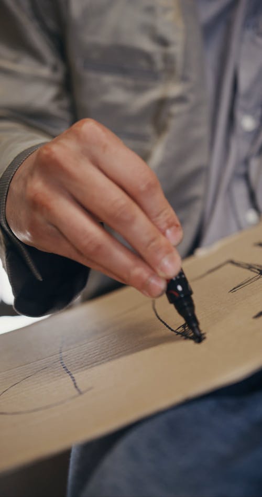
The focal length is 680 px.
The distance between the camera and the black marker comes out to 40.6 cm.
